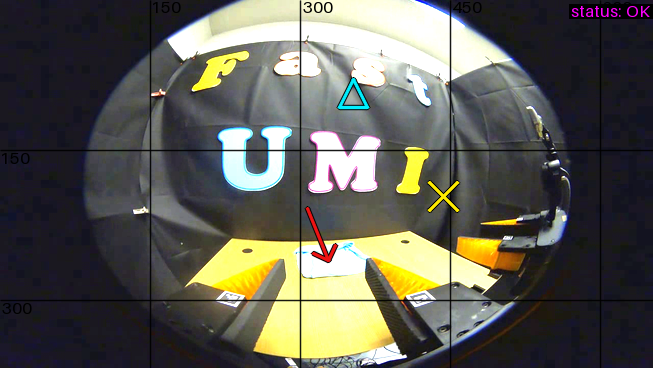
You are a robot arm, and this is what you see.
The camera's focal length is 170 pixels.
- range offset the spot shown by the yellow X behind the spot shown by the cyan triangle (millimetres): 191
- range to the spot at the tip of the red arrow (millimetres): 643
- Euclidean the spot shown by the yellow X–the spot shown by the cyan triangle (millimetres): 894
